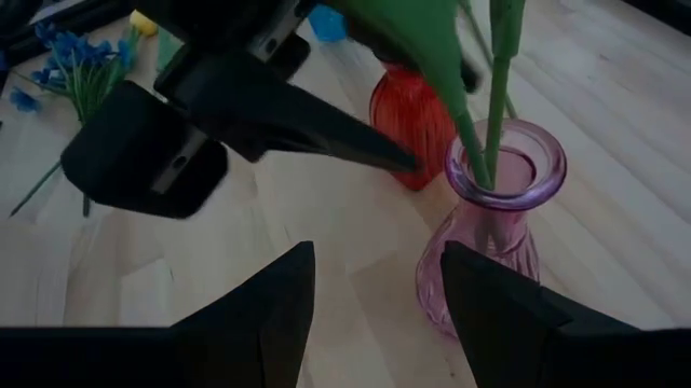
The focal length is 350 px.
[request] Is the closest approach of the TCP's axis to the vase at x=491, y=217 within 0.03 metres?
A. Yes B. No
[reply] B
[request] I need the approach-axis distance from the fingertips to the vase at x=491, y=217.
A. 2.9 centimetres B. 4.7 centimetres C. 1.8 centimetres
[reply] A
